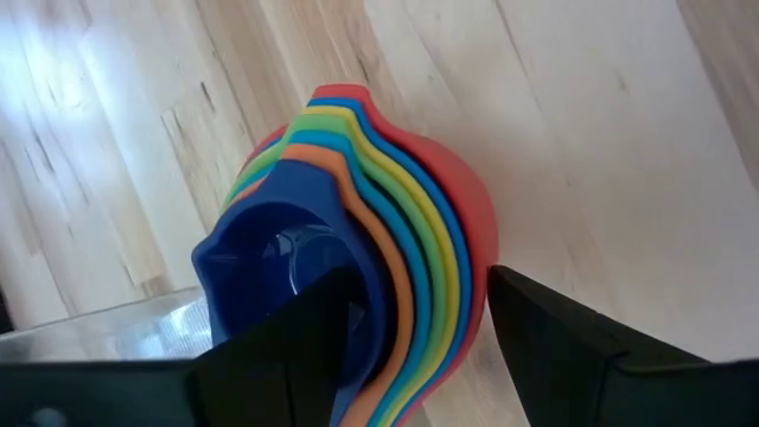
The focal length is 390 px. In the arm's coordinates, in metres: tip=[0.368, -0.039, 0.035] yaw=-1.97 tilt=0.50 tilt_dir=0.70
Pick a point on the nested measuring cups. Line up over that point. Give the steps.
Nested measuring cups: pixel (357, 239)
Spot straight below the gripper: (418, 284)
Offset right in the picture: about -0.006 m
Offset up in the picture: about 0.017 m
Picture right, in the arm's axes = (cos(yaw), sin(yaw)) = (cos(-1.97), sin(-1.97)) = (-0.389, -0.921)
Picture up, in the arm's axes = (-sin(yaw), cos(yaw)) = (0.921, -0.389)
Move = offset right * picture right + offset up * picture up = -0.006 * (-0.389, -0.921) + 0.017 * (0.921, -0.389) = (0.018, -0.001) m
Goal = tip + move = (0.368, -0.039) + (0.018, -0.001) = (0.386, -0.040) m
Length of the move = sqrt(0.018^2 + (-0.001)^2) = 0.018 m
Lined up already (within 0.02 m)? 0.018 < 0.02, so yes
